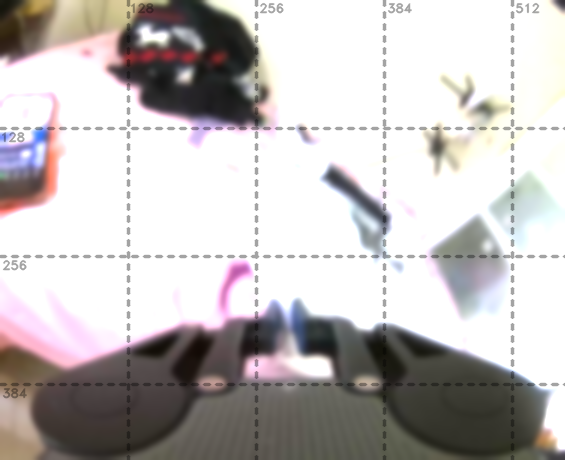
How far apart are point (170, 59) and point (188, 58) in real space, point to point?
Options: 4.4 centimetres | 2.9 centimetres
2.9 centimetres
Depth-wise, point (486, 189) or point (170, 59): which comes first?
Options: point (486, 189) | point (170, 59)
point (170, 59)
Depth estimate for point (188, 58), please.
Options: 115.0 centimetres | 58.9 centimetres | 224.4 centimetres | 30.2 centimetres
30.2 centimetres
